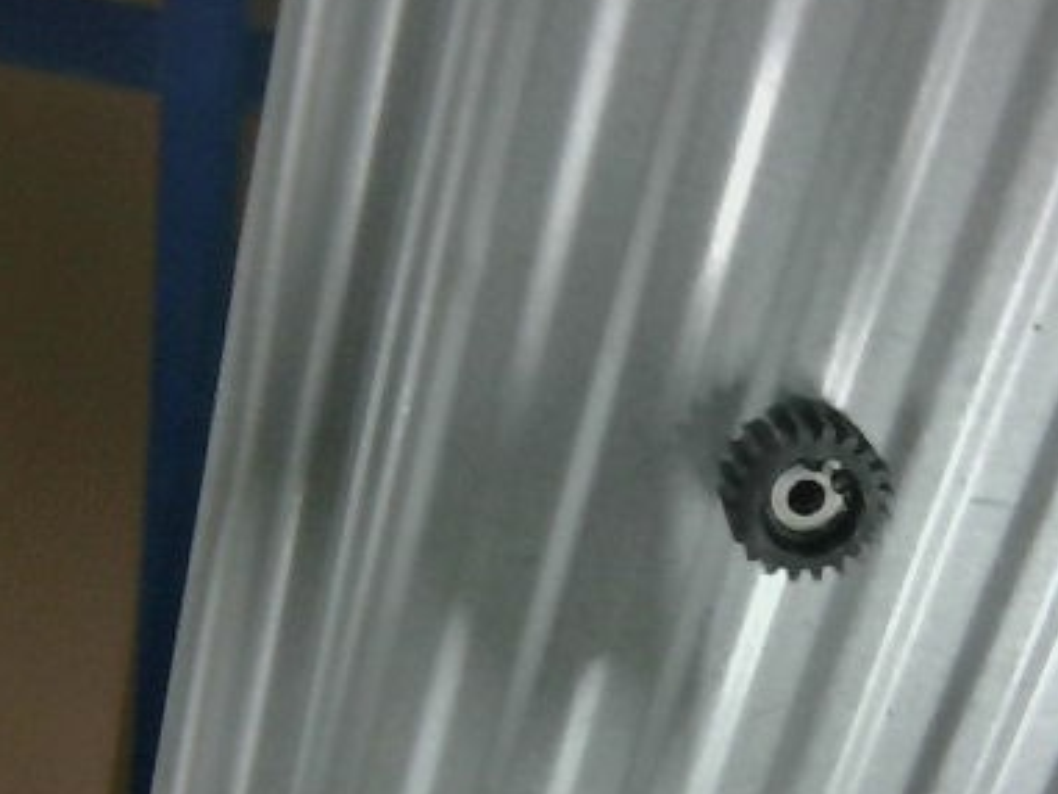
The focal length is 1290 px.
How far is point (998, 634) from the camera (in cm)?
18.1
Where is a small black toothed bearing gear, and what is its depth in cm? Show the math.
Position in the image: (806, 484)
Opposite edges: (752, 419), (850, 557)
Span in the image = sqrt((850 - 752)^2 + (557 - 419)^2) = 169 px
Real span ≈ 2.2 cm
Distance = focal length * real span / span in the image = 1290 * 2.2 / 169 = 16.8 cm
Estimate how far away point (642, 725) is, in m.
0.186
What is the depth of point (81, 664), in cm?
18.3
